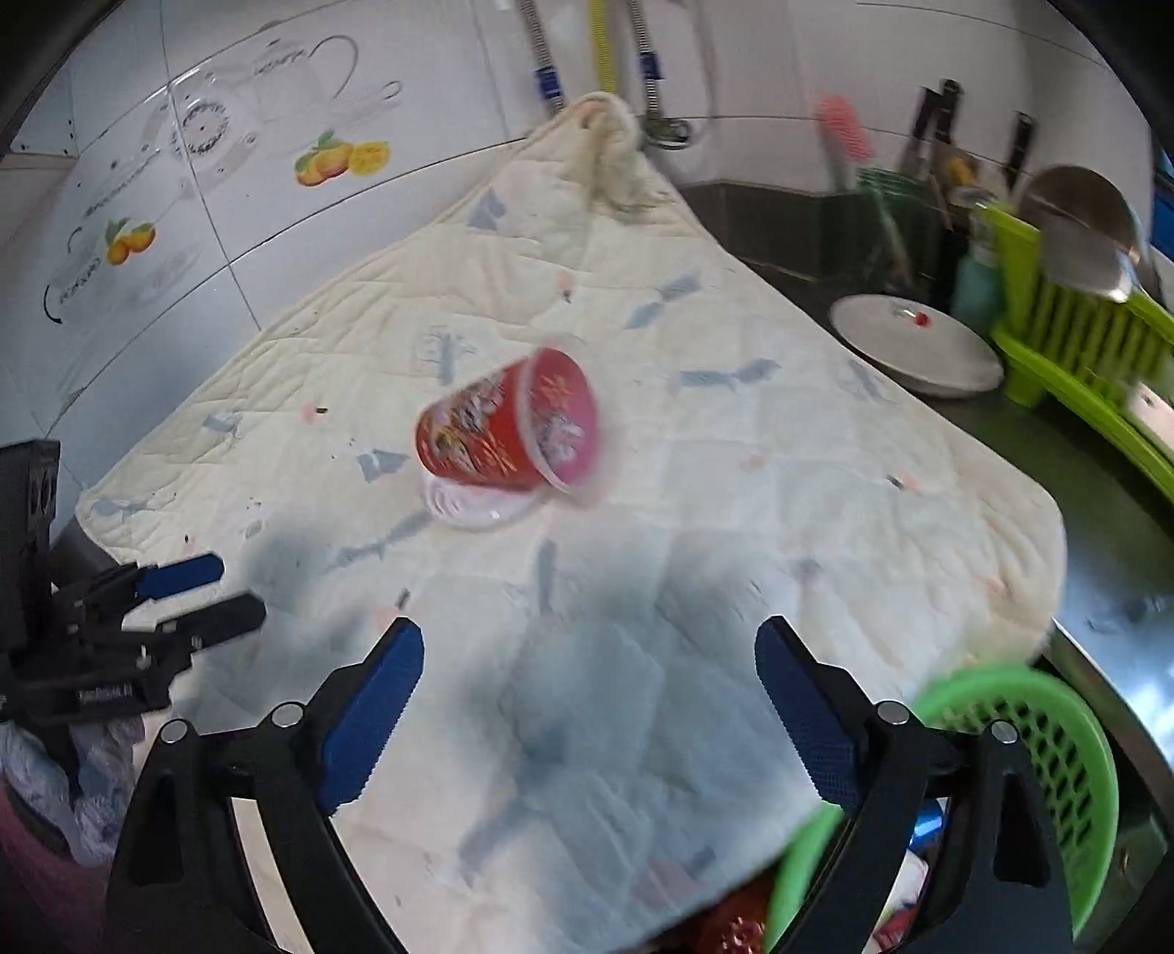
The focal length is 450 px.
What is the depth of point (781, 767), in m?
0.157
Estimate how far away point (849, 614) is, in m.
0.195
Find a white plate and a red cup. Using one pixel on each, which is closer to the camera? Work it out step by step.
White plate: at (923, 349), depth ≈ 34.3 cm
Red cup: at (523, 428), depth ≈ 21.4 cm
Comparison: 21.4 < 34.3
Closer to the camera: red cup
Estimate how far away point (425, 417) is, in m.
0.278
